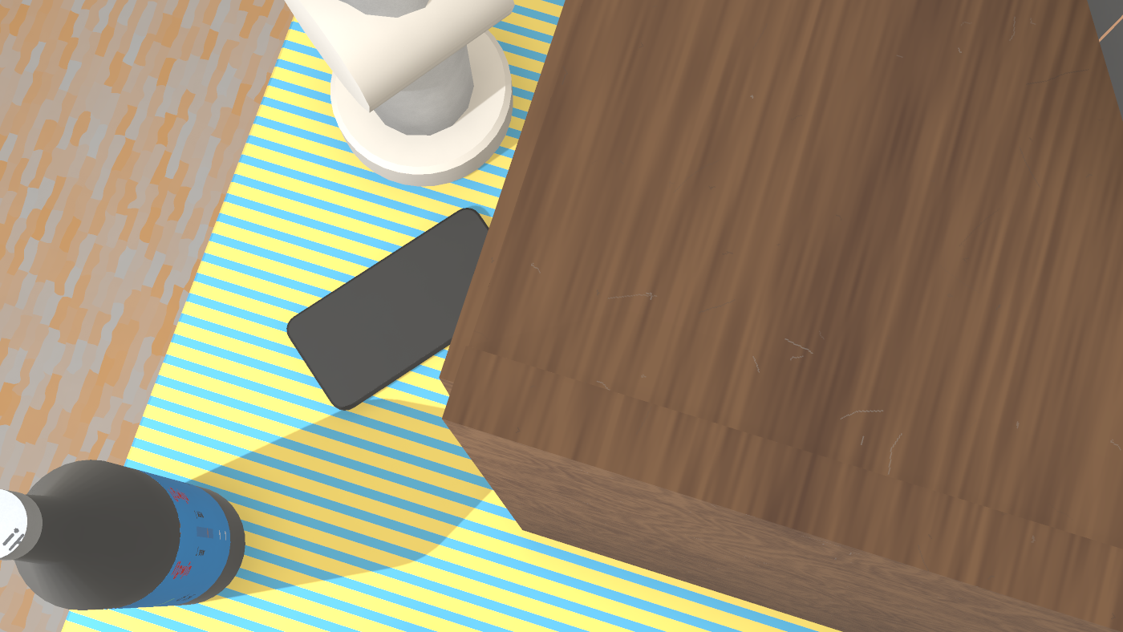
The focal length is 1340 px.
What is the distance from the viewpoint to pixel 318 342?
0.883m

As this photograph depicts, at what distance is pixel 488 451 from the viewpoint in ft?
1.106

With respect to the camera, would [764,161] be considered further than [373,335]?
No

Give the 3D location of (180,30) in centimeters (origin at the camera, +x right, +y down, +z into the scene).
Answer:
(-45.4, -34.0, 159.8)

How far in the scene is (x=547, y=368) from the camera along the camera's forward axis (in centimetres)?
29.2

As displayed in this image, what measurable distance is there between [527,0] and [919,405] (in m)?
0.701

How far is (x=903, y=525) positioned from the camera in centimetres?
28.4

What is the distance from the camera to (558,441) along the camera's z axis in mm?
288

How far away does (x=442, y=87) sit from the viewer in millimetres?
817

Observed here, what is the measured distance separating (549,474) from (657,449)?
6.4cm

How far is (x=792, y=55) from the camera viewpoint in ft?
1.003

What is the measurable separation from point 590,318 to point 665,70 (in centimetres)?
6.0

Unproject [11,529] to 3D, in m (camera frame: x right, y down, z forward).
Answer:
(-0.234, 0.091, 0.570)

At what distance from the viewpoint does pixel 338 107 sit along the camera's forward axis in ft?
2.912

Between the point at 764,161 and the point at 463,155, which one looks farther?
the point at 463,155

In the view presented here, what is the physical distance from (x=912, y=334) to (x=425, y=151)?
0.622 meters

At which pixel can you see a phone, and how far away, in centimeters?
(391, 312), 88.7 centimeters
